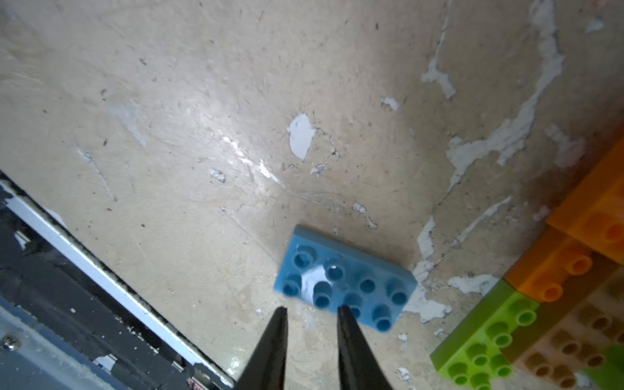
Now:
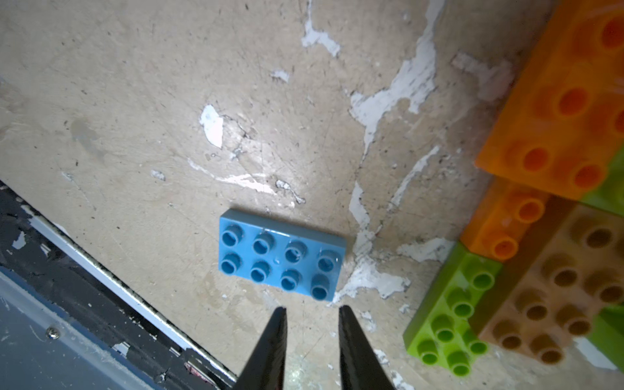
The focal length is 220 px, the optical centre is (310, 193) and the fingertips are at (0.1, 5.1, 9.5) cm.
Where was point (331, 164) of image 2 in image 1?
[413, 196]
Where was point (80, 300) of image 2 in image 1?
[58, 304]
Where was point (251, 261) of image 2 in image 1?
[314, 281]
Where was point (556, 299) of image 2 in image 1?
[586, 339]
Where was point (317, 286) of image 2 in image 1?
[383, 318]
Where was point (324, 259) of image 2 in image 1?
[401, 293]
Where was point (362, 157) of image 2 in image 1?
[444, 195]
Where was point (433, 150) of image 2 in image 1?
[506, 199]
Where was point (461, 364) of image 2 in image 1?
[485, 385]
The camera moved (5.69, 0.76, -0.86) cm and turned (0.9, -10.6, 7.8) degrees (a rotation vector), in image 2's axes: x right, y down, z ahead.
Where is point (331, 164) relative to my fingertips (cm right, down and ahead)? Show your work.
In image 1: (413, 196)
Lens distortion: small
Without the rotation = (413, 196) rotated by (-0.9, 10.6, -7.8) degrees = (467, 181)
Parallax in x = 467 − 331 = 136 px
Pixels from centre = 467 − 310 = 157 px
Depth = (focal length × move right − pixels from centre × move ahead) ÷ parallax = (220 × 5.69 − 157 × (-0.86)) ÷ 136 = (1251.8 − (-135.02)) ÷ 136 = 1386.82 ÷ 136 = 10.2 cm
Right of the camera = (x − centre x) × depth ÷ focal length = (331 − 310) × 10.2 ÷ 220 = 1.0 cm
Down from the camera = (y − centre y) × depth ÷ focal length = (164 − 193) × 10.2 ÷ 220 = -1.3 cm
Offset = (right, down, depth) − fingertips = (1.0, -1.3, 10.2) − (0.1, 5.1, 9.5) = (0.9, -6.4, 0.7) cm
Between the fingers? no
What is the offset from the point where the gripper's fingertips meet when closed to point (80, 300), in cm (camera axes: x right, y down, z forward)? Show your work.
In image 1: (58, 304)
Lens distortion: small
Without the rotation = (58, 304) rotated by (-0.9, 10.6, -7.8) degrees = (149, 316)
Parallax in x = 149 − 80 = 69 px
Pixels from centre = 149 − 310 = -161 px
Depth = (focal length × move right − pixels from centre × move ahead) ÷ parallax = (220 × 5.69 − (-161) × (-0.86)) ÷ 69 = (1251.8 − 138.46) ÷ 69 = 1113.34 ÷ 69 = 16.1 cm
Right of the camera ≈ -17.0 cm
Down from the camera ≈ 7.3 cm
Offset = (right, down, depth) − fingertips = (-17.0, 7.3, 16.1) − (0.1, 5.1, 9.5) = (-17.1, 2.2, 6.6) cm
Between the fingers? no
